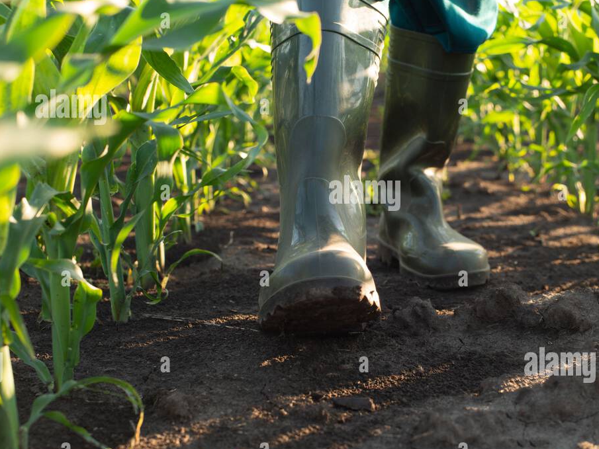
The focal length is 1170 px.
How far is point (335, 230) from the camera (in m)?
1.189
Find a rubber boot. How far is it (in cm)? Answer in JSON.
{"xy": [324, 164], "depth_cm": 120.3}
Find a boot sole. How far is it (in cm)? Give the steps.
Location: (321, 307)
Endpoints: (260, 314), (378, 299)
Size in the image = √((378 − 260)² + (314 − 299)²) = 119 px
Physical size ≈ 11.5 cm
Distance = focal length × physical size ÷ size in the image = 1170 × 11.5 ÷ 119 = 113.1 cm
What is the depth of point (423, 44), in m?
1.448
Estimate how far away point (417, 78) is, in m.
1.467
